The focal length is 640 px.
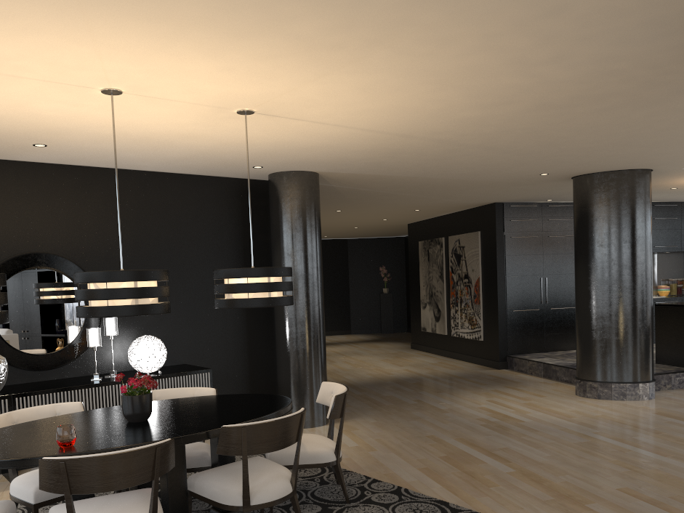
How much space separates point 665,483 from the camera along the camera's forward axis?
4.54 m

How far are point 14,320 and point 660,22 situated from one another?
5.31 m

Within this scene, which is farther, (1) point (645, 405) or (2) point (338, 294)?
(2) point (338, 294)

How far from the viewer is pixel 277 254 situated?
6883 mm

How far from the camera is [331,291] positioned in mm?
18173

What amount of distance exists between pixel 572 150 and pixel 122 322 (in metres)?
4.68

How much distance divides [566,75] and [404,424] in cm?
408

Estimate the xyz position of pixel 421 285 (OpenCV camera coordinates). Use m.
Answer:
(1.65, 0.62, 13.35)

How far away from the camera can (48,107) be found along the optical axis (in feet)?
13.7

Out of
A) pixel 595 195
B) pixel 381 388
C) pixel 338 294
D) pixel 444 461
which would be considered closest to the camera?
pixel 444 461

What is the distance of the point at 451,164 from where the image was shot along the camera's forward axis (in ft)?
22.4

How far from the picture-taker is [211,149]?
562 centimetres

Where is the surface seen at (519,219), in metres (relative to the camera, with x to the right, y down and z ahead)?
(2.91, -0.60, 10.60)

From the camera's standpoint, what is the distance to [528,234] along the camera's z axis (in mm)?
10638

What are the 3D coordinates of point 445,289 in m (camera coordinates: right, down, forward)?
(2.00, 0.64, 12.31)

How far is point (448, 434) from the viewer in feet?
20.4

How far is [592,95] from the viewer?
172 inches

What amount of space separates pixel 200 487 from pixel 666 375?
6649 millimetres

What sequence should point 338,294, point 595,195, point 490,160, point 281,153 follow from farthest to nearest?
1. point 338,294
2. point 595,195
3. point 490,160
4. point 281,153

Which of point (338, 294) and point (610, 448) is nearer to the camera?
point (610, 448)

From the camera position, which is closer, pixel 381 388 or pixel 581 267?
pixel 581 267

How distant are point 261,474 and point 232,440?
0.42 metres

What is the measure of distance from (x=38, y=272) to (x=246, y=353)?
7.52 ft
